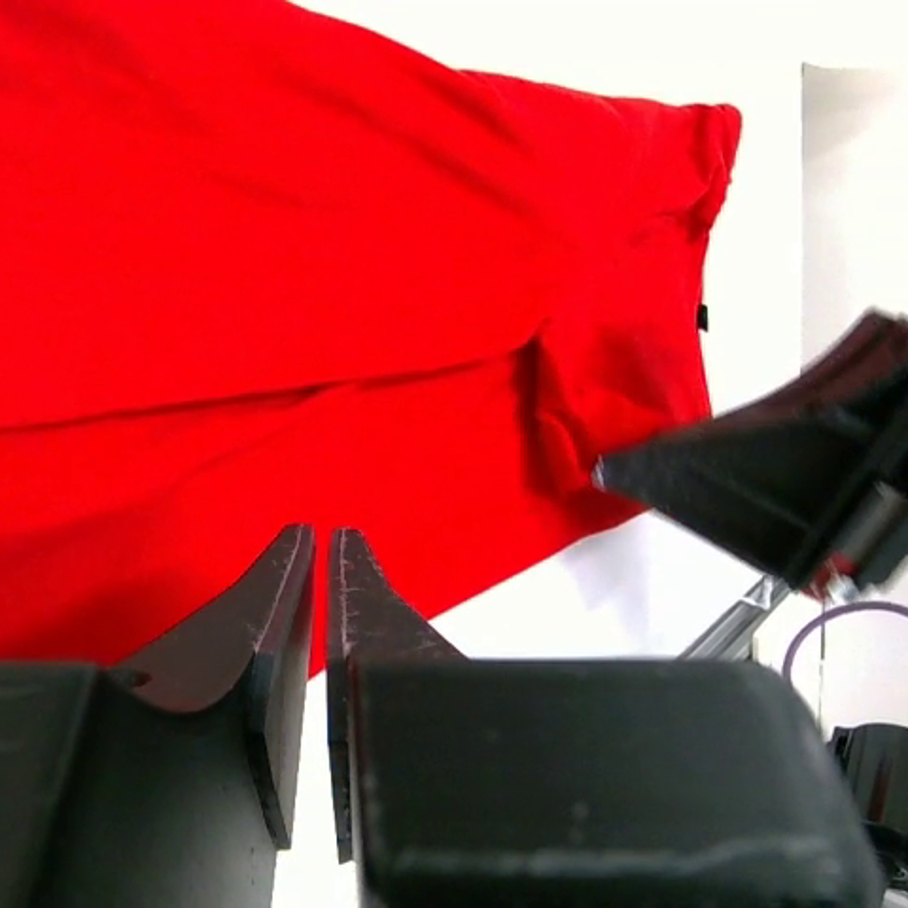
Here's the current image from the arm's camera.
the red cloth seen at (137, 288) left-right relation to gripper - Left
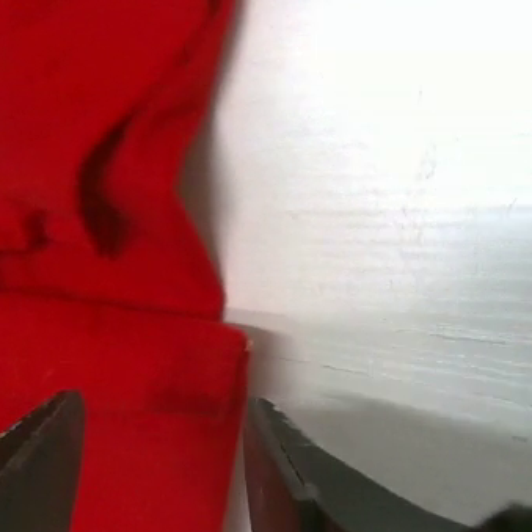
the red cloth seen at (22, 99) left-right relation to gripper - Left
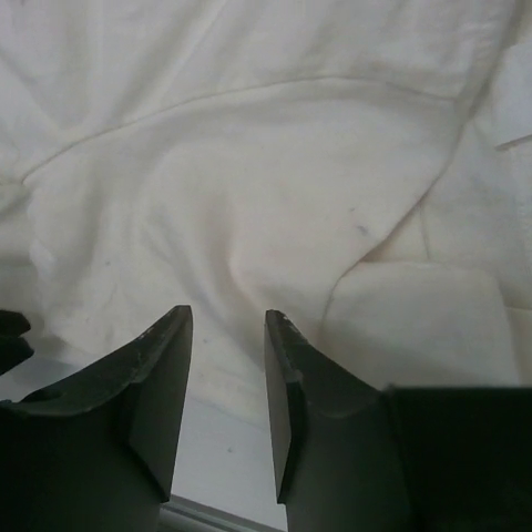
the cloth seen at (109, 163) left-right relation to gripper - Left
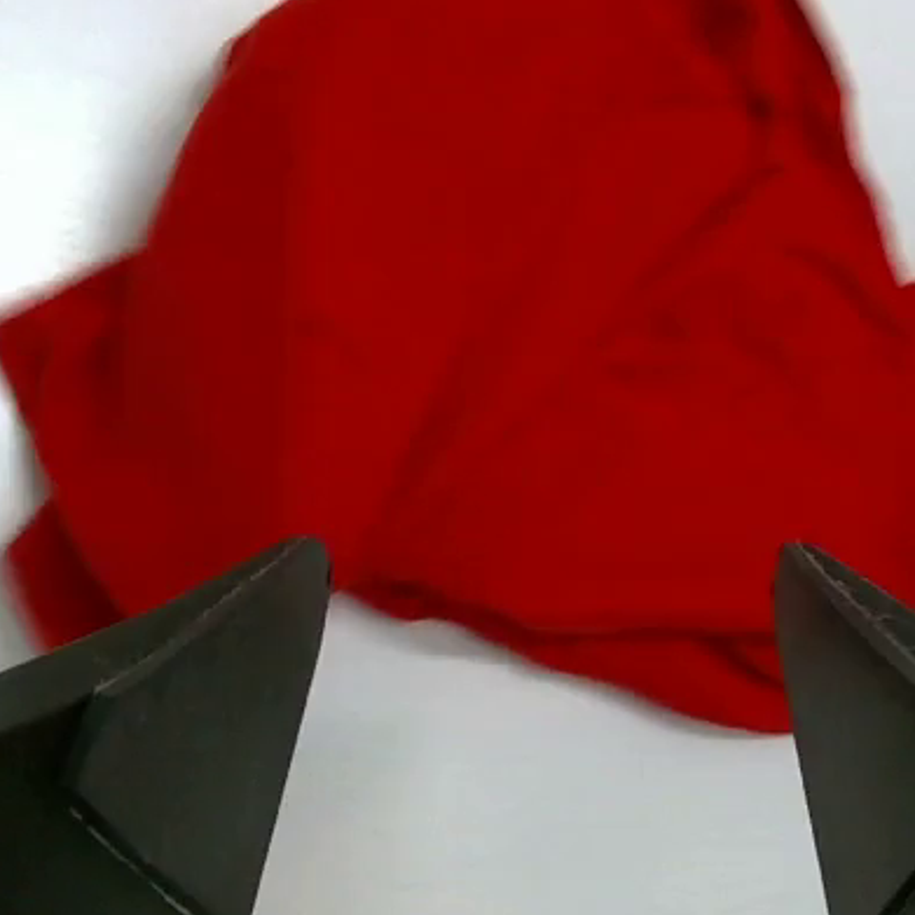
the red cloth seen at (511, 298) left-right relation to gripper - Left
